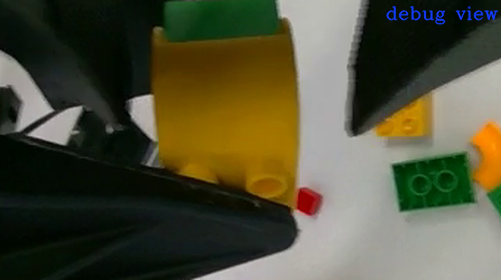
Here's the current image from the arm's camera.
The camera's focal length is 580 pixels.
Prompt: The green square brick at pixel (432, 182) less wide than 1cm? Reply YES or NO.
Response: NO

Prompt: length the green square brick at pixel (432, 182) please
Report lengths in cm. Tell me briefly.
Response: It's about 4.5cm long.

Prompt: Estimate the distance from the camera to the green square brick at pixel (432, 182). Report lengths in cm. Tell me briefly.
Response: It's 35.5cm away.

